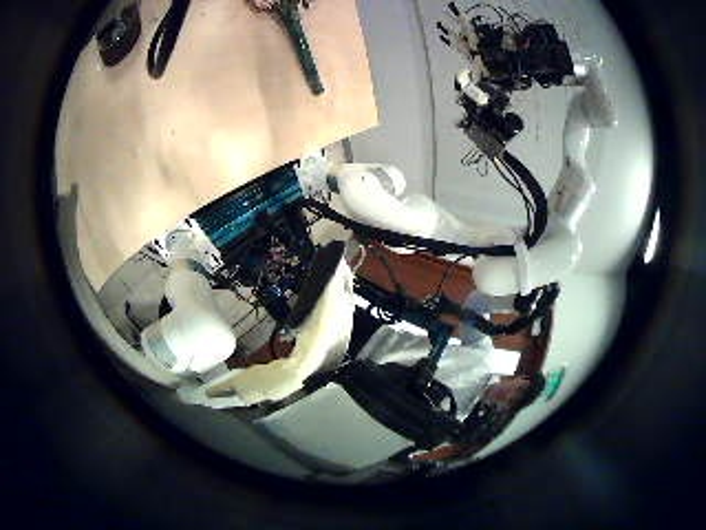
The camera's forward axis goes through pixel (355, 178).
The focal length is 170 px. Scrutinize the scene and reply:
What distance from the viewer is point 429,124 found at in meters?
1.03

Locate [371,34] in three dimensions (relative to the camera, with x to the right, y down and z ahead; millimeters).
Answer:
(113, -1015, 929)

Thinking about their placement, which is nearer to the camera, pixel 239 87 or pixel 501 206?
pixel 239 87

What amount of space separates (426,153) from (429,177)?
19.2 centimetres

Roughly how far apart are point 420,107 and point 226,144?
107.6 centimetres

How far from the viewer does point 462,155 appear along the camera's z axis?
0.97 m

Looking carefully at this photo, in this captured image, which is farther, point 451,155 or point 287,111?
point 451,155

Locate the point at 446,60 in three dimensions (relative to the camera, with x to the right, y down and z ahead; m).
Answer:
(0.536, -0.696, 0.769)

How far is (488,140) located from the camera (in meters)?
0.19

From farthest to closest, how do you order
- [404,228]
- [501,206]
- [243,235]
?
[501,206] → [243,235] → [404,228]

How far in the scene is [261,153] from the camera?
38.5cm

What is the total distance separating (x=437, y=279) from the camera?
1196mm

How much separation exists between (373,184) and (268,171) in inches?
11.11

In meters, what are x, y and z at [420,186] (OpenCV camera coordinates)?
(0.514, 0.059, 1.279)

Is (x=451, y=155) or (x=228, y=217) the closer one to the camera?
(x=228, y=217)

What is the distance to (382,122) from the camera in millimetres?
1228

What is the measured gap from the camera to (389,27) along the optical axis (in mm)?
844

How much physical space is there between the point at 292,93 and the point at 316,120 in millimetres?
113

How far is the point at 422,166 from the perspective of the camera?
1.19m

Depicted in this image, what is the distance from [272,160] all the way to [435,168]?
107.7cm

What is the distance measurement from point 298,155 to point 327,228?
49.56 inches

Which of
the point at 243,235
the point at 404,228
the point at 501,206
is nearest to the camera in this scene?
the point at 404,228

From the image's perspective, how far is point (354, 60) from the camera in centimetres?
58.3
